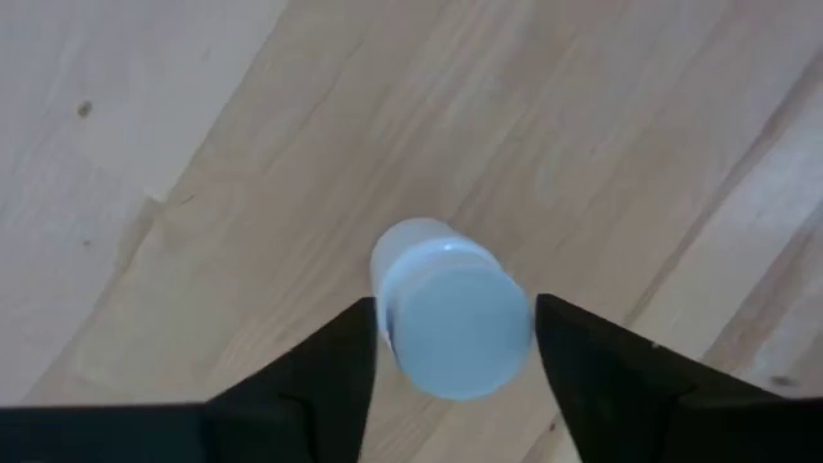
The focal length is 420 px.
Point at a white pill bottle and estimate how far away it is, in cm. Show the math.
Pixel: (450, 317)
Opposite edges: (393, 351), (498, 262)
Size in the image = √((498 - 393)² + (351 - 262)²) = 138 px
Real size ≈ 3.2 cm
Distance = focal length · real size / size in the image = 420 · 3.2 / 138 = 9.7 cm
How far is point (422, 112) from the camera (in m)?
0.161
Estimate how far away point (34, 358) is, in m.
0.156
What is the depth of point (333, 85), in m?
0.155
